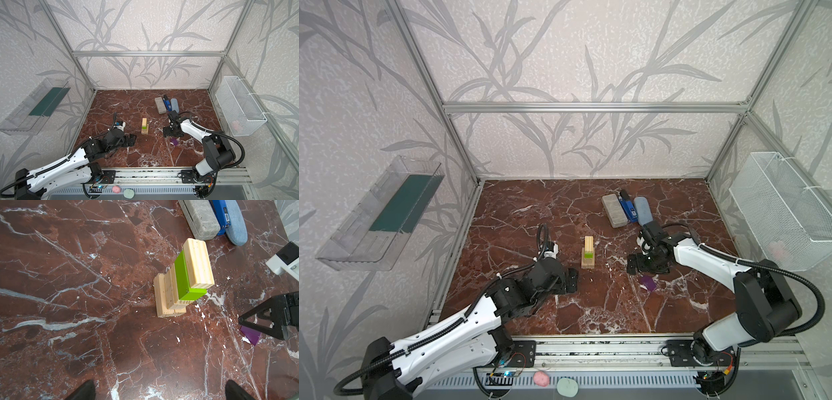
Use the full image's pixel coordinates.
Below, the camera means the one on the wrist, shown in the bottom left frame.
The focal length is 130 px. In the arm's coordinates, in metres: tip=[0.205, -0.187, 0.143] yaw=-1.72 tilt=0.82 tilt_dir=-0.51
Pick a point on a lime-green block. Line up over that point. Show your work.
Lime-green block: pixel (183, 279)
Going straight down, the gripper lands at: (130, 370)
Offset right in the image ≈ 0.050 m
Offset up in the image ≈ 0.116 m
Image right, in the arm's axes = (cos(yaw), sin(yaw)) = (cos(-1.72), sin(-1.72)) = (-0.149, -0.989)
Image up, in the arm's axes = (-sin(yaw), cos(yaw)) = (0.989, -0.149)
Move = offset right · image right + offset up · image up = 0.050 · (-0.149, -0.989) + 0.116 · (0.989, -0.149) = (0.107, -0.067) m
Target = tip + move = (0.205, -0.187) + (0.107, -0.067) = (0.312, -0.254) m
Length of the move = √(0.107² + (-0.067)²) = 0.126 m
Lined up before moving (within 0.02 m)? 0.126 ≥ 0.02, so no
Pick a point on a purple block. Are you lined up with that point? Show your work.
Purple block: pixel (251, 335)
Going straight down, the gripper lands at: (130, 370)
Offset right in the image ≈ 0.286 m
Offset up in the image ≈ 0.064 m
Image right, in the arm's axes = (cos(yaw), sin(yaw)) = (cos(-1.72), sin(-1.72)) = (-0.149, -0.989)
Image up, in the arm's axes = (-sin(yaw), cos(yaw)) = (0.989, -0.149)
Move = offset right · image right + offset up · image up = 0.286 · (-0.149, -0.989) + 0.064 · (0.989, -0.149) = (0.021, -0.292) m
Target = tip + move = (0.205, -0.187) + (0.021, -0.292) = (0.226, -0.479) m
Length of the move = √(0.021² + (-0.292)²) = 0.293 m
Lined up (within 0.02 m)? 0.293 ≥ 0.02, so no
